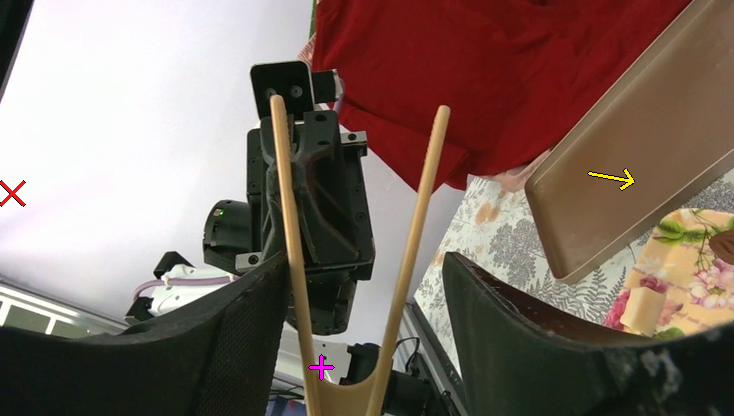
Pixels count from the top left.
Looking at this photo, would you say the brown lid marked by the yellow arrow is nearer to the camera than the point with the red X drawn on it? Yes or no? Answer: yes
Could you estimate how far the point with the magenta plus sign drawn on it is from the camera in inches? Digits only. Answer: 20.4
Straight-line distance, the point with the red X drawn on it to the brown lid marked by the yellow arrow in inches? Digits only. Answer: 41.2
